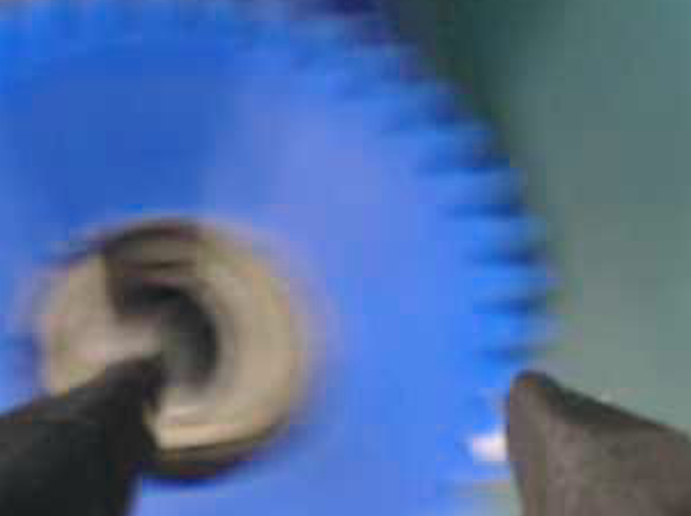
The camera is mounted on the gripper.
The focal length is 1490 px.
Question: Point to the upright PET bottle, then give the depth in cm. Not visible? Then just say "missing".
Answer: missing

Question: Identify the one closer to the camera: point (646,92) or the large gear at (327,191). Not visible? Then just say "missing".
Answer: The large gear at (327,191).

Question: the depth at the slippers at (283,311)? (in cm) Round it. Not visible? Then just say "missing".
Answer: missing

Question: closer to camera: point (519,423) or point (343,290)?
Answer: Point (519,423).

